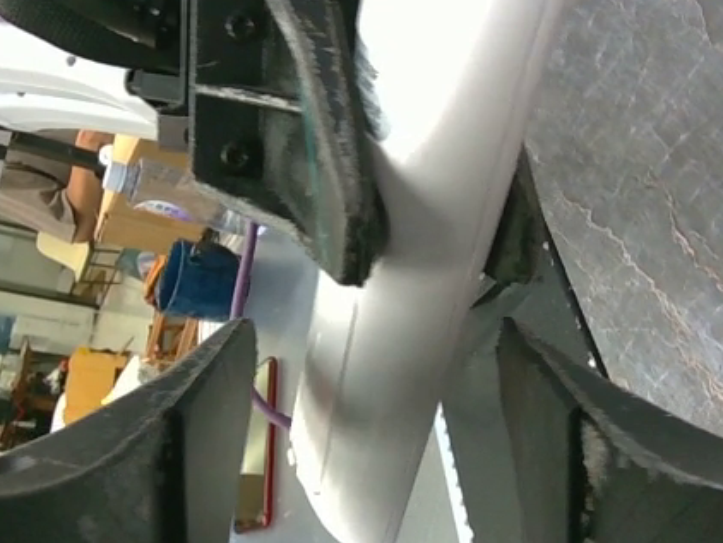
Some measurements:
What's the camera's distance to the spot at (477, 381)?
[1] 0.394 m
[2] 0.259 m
1
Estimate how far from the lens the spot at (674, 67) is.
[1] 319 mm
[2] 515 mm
1
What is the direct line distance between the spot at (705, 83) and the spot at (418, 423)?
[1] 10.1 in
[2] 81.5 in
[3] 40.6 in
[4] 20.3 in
1
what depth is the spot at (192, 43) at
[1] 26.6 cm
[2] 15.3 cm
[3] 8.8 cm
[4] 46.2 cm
2
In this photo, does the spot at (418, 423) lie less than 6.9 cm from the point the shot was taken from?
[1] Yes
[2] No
2
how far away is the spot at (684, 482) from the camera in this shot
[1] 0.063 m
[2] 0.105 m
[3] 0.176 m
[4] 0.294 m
1
